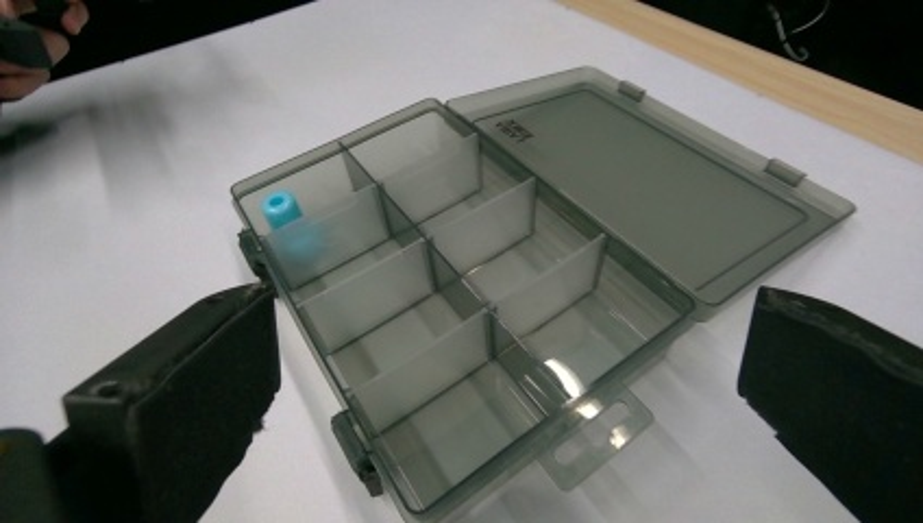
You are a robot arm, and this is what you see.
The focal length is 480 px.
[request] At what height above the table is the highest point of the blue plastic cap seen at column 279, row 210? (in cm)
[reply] 3.9 cm
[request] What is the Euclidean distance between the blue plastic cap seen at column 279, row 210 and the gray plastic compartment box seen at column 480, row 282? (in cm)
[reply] 10.9 cm
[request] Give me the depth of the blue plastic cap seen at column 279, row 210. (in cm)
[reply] 24.1 cm
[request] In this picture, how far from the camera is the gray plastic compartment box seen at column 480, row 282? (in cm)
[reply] 24.7 cm
